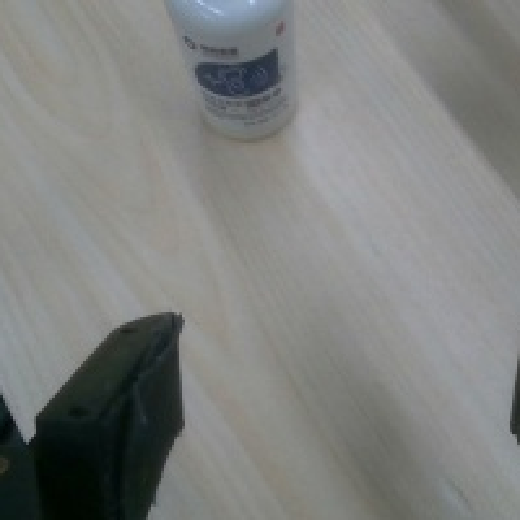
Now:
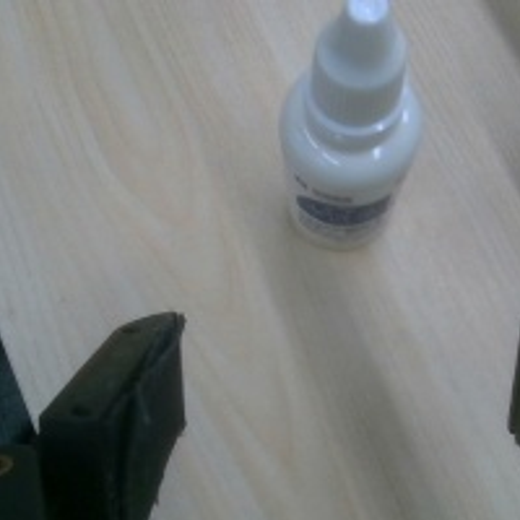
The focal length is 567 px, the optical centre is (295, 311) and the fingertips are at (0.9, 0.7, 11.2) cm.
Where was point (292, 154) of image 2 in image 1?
[179, 17]
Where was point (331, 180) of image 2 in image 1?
[214, 30]
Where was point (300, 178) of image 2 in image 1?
[188, 37]
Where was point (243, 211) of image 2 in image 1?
[159, 119]
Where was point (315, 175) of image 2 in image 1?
[201, 29]
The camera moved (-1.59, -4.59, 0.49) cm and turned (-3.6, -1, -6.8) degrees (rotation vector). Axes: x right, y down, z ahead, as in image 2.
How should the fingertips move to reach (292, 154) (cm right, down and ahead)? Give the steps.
Same point in image 1: (179, 17)
Lens distortion: small
With the camera's turn undone = (179, 17) rotated by (3.6, 1, 6.8) degrees = (224, -40)
Shift in y = -40 - 154 = -194 px
Pixels from centre = -40 - 311 = -351 px
Depth = (focal length * move down - pixels from centre * move ahead) / shift = (567 * (-4.59) - (-351) * 0.49) / (-194) = (-2602.53 - (-171.99)) / (-194) = -2430.54 / (-194) = 12.5 cm
Right of the camera = (x - centre x) * depth / focal length = (292 - 295) * 12.5 / 567 = -0.1 cm
Down from the camera = (y - centre y) * depth / focal length = (154 - 311) * 12.5 / 567 = -3.5 cm
Offset = (right, down, depth) - fingertips = (-0.1, -3.5, 12.5) - (0.9, 0.7, 11.2) = (-1.0, -4.2, 1.3) cm
Between the fingers? no
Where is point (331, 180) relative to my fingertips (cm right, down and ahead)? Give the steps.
Same point in image 1: (214, 30)
Lens distortion: small
With the camera's turn undone = (214, 30) rotated by (3.6, 1, 6.8) degrees = (258, -23)
Shift in y = -23 - 180 = -203 px
Pixels from centre = -23 - 311 = -334 px
Depth = (focal length * move down - pixels from centre * move ahead) / shift = (567 * (-4.59) - (-334) * 0.49) / (-203) = (-2602.53 - (-163.66)) / (-203) = -2438.87 / (-203) = 12.0 cm
Right of the camera = (x - centre x) * depth / focal length = (331 - 295) * 12.0 / 567 = 0.8 cm
Down from the camera = (y - centre y) * depth / focal length = (180 - 311) * 12.0 / 567 = -2.8 cm
Offset = (right, down, depth) - fingertips = (0.8, -2.8, 12.0) - (0.9, 0.7, 11.2) = (-0.1, -3.5, 0.8) cm
Between the fingers? no
